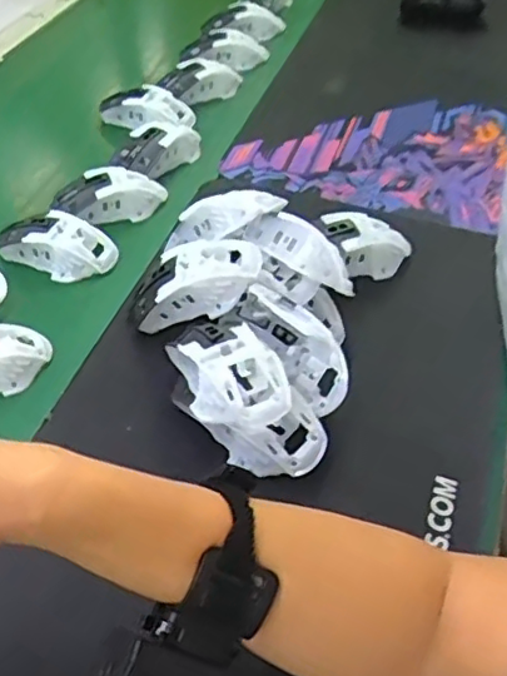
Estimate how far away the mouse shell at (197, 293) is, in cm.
55.4
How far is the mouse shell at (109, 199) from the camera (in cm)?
70.2
